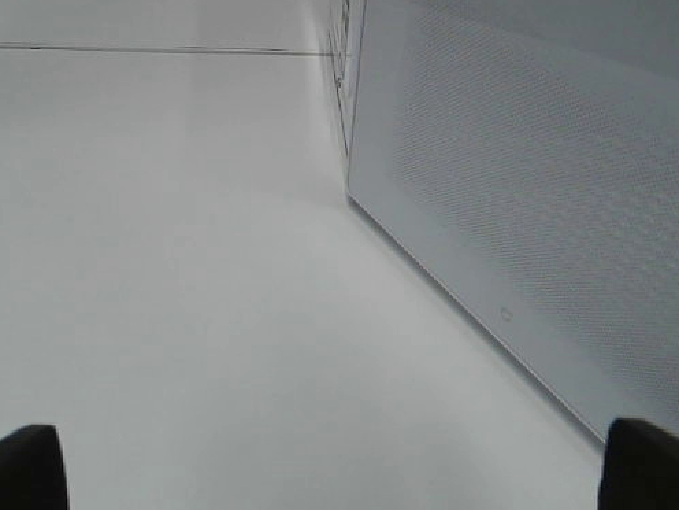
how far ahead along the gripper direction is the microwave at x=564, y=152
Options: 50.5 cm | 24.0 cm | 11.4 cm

24.0 cm

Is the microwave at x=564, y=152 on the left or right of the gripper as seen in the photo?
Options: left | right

right

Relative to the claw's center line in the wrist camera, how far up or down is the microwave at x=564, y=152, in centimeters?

up by 1.8 cm

